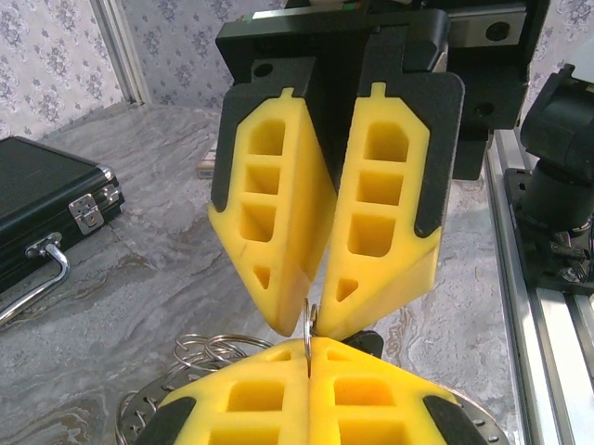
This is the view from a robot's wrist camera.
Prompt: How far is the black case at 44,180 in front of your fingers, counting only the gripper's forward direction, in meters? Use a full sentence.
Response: Measured along the approach axis, the fingertips are short of the black case at 44,180 by 0.295 meters.

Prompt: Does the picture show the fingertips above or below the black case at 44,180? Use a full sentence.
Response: The fingertips appear below the black case at 44,180 in the picture.

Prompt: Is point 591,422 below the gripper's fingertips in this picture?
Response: Yes.

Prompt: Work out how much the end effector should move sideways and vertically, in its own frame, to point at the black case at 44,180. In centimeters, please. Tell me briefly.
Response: You'd move 28.0 centimeters left and 5.3 centimeters down.

